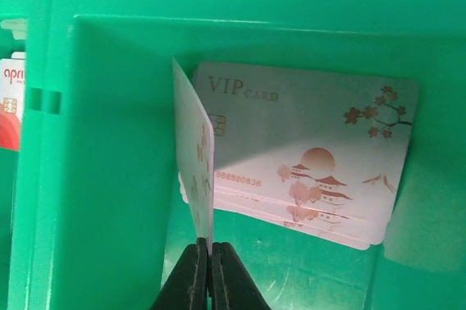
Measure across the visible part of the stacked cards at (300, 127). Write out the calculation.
True size ≈ 6.4 cm
Endpoints: (292, 228), (306, 71)
Size in the image = sqrt((306 - 292)^2 + (228 - 71)^2) = 158 px
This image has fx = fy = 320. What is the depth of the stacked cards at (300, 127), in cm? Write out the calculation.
Depth = focal length * true size / size in the image = 320 * 6.4 / 158 = 13.0 cm
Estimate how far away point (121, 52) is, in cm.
10.8
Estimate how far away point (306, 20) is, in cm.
6.8
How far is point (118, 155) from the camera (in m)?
0.12
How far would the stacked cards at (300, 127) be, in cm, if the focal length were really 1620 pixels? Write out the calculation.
Depth = focal length * true size / size in the image = 1620 * 6.4 / 158 = 65.6 cm
